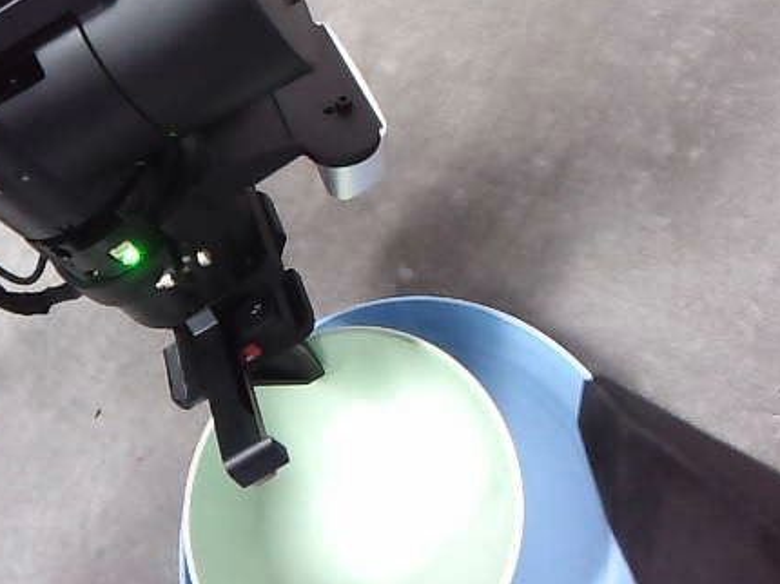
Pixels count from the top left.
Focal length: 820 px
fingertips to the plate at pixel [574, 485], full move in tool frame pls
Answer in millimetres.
The gripper should go 120 mm to the right, 155 mm down and 167 mm forward.

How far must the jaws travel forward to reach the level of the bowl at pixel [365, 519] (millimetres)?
169 mm ahead.

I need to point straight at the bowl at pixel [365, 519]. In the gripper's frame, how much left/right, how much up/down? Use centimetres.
The alignment correction needed for the bowl at pixel [365, 519] in the end effector's frame is 4 cm to the right and 17 cm down.

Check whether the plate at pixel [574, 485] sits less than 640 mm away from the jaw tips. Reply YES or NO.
YES.

